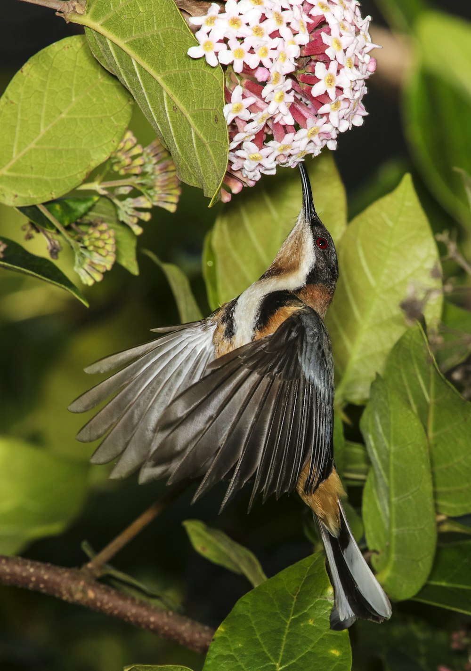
The thin twig @ (x=132, y=531) — depth (centimetres)? Return JSON.
Answer: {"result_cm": 29.1}
How long is the green leaf @ (x=378, y=288) in actual size (centimetres)? Return JSON.
Answer: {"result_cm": 6.6}
Can the hand, opened 6.5 cm, get around the green leaf @ (x=378, y=288)? Return JSON.
Answer: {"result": true}
